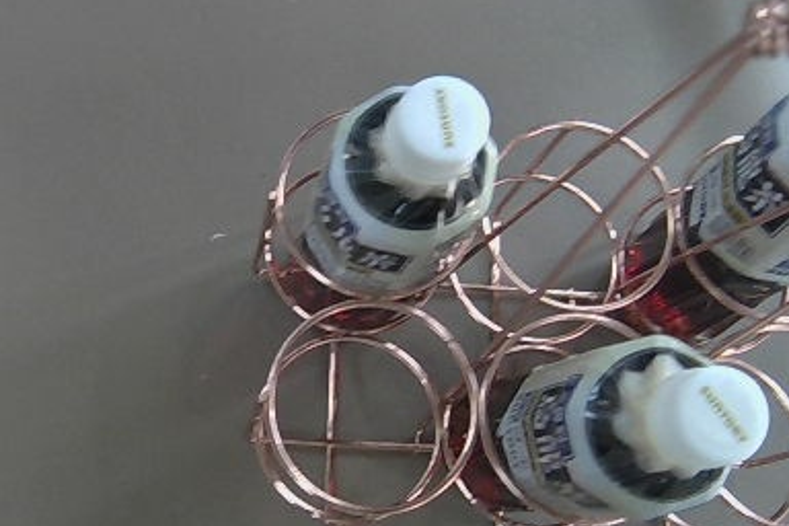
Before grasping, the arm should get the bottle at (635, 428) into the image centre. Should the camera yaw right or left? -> right
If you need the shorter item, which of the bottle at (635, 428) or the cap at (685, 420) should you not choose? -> the bottle
